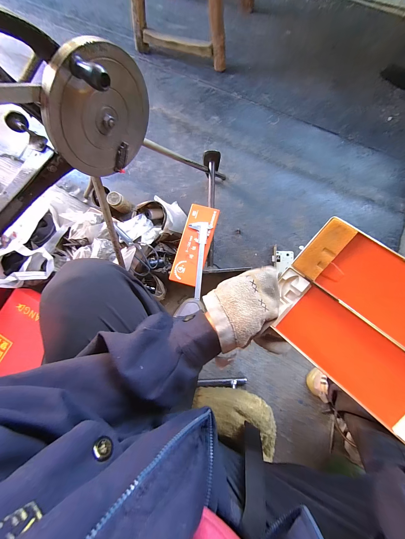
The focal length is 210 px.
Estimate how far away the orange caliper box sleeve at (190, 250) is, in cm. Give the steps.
Edges: (206, 206), (182, 284)
Actual size ~ 24.3 cm
Size in pixels = sqrt((206 - 182)**2 + (284 - 206)**2) = 82 px
Distance = focal length * actual size / size in pixels = 210 * 24.3 / 82 = 62.2 cm
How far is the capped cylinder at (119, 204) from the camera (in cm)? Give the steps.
Edges: (108, 193), (129, 213)
Actual size ~ 10.0 cm
Size in pixels = sqrt((129 - 108)**2 + (213 - 193)**2) = 29 px
Distance = focal length * actual size / size in pixels = 210 * 10.0 / 29 = 72.4 cm
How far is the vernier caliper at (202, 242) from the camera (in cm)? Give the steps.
Edges: (208, 222), (195, 301)
Actual size ~ 23.2 cm
Size in pixels = sqrt((208 - 195)**2 + (301 - 222)**2) = 80 px
Distance = focal length * actual size / size in pixels = 210 * 23.2 / 80 = 60.9 cm
